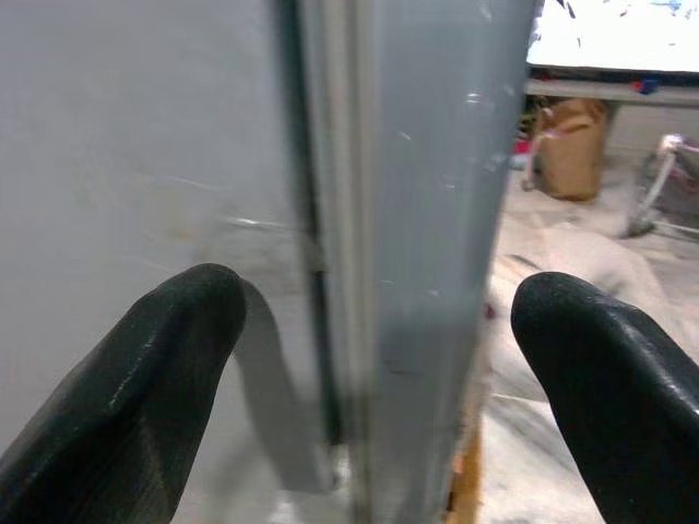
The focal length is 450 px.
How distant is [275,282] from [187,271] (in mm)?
20

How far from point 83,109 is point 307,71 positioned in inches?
1.72

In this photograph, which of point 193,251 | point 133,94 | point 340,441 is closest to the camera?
point 133,94

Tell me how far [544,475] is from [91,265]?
3.214 feet

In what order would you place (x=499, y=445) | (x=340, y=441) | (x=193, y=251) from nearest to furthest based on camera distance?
(x=193, y=251) → (x=340, y=441) → (x=499, y=445)

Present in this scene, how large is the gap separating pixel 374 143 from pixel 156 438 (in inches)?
2.33

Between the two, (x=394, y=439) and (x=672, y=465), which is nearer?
(x=672, y=465)

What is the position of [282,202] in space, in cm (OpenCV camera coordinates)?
(-1.5, -1.3, 9.3)

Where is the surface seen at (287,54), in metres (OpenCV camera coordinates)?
(-0.012, -0.036, 0.077)

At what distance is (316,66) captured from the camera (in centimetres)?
7.9

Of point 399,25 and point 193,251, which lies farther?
point 193,251

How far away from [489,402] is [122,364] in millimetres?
1042

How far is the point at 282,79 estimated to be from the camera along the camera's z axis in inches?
3.09

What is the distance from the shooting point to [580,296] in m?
0.083

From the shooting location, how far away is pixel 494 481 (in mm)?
865

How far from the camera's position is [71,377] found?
0.207 feet

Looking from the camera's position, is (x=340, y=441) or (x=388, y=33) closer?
(x=388, y=33)

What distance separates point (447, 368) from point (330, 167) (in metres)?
0.069

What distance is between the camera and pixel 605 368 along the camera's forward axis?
71 millimetres

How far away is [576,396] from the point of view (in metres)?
0.080

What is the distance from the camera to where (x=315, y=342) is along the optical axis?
115 millimetres

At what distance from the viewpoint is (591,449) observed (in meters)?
0.075

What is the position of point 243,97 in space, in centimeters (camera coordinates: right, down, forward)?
(-2.0, -3.0, 7.9)
